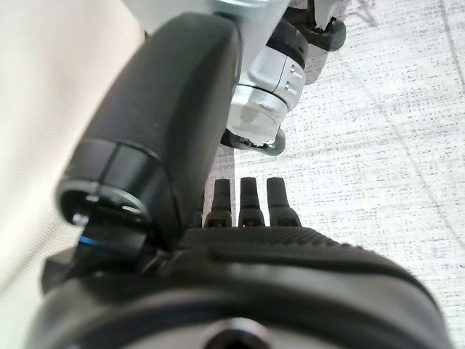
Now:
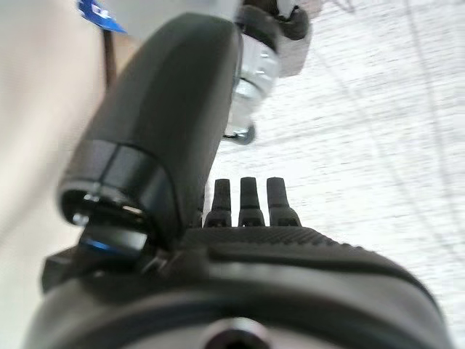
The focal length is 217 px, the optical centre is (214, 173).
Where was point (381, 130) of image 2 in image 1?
[419, 147]
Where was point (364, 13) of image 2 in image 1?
[401, 28]
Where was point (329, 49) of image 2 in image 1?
[365, 63]
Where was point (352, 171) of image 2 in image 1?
[386, 188]
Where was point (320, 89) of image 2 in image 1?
[355, 103]
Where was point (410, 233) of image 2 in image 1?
[448, 258]
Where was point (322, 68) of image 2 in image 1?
[358, 82]
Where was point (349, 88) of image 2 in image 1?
[386, 103]
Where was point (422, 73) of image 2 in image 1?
[462, 91]
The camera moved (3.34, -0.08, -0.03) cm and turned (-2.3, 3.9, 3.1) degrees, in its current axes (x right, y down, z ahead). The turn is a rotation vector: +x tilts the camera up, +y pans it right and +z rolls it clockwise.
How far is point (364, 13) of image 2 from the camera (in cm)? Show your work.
Match in image 1: (401, 28)
Lens distortion: small
With the camera's turn undone = (401, 28) rotated by (2.3, -3.9, -3.1) degrees = (373, 14)
Disparity in x = 373 - 364 = 9 px, too small to triangulate
Estimated depth: about 57.8 cm
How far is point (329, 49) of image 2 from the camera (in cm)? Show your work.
Match in image 1: (365, 63)
Lens distortion: small
With the camera's turn undone = (365, 63) rotated by (2.3, -3.9, -3.1) degrees = (341, 49)
Disparity in x = 341 - 329 = 12 px
Pixels from centre = 341 - 214 = 127 px
Depth = (focal length * move right - pixels from centre * move ahead) / disparity = (217 * 3.34 - 127 * (-0.03)) / 12 = (724.78 - (-3.81)) / 12 = 728.59 / 12 = 60.7 cm
